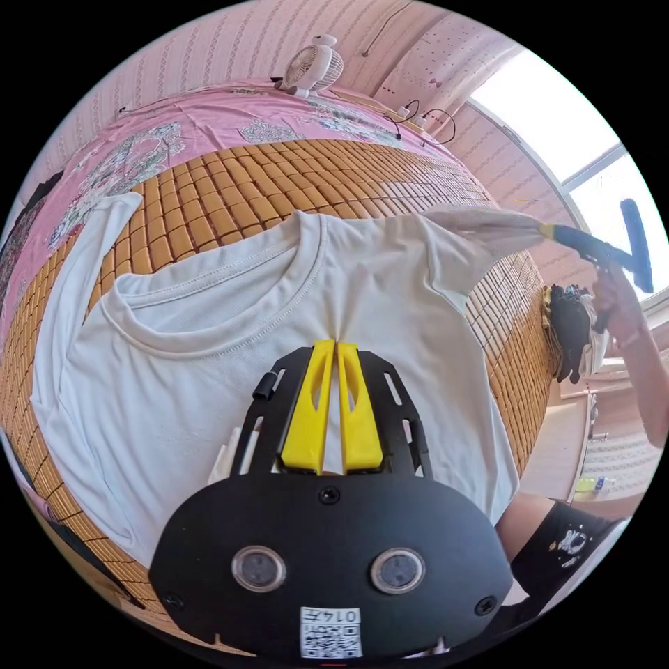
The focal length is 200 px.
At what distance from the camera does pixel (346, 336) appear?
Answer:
It's about 18.5 centimeters away.
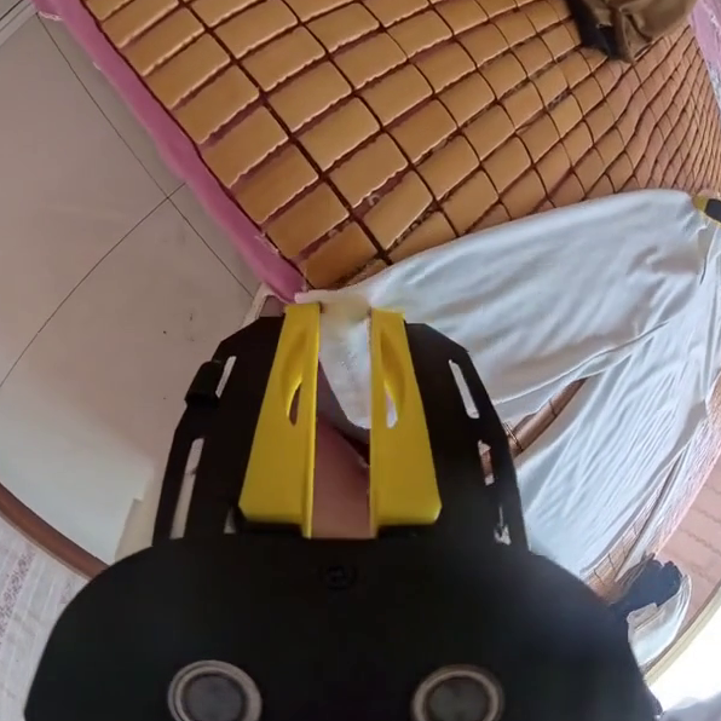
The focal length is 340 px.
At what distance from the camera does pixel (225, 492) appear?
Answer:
It's about 6.6 centimeters away.
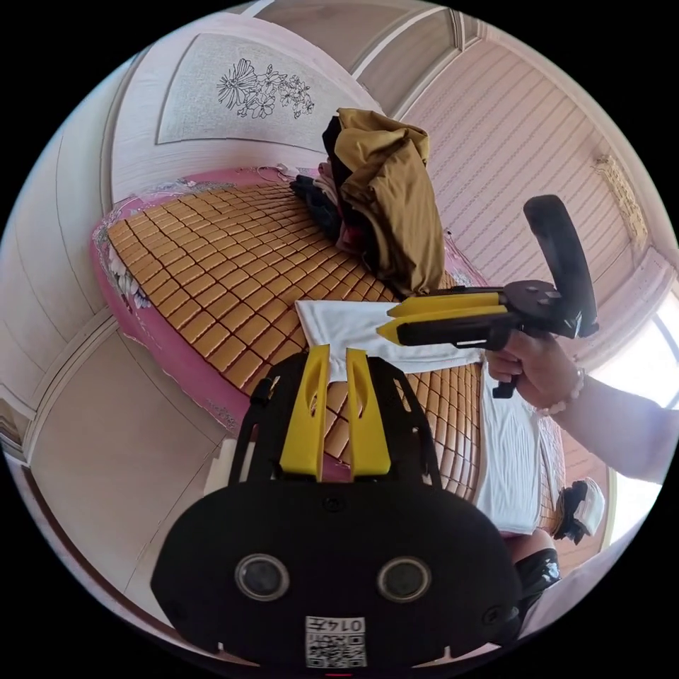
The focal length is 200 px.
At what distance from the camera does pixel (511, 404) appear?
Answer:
It's about 50.5 centimeters away.
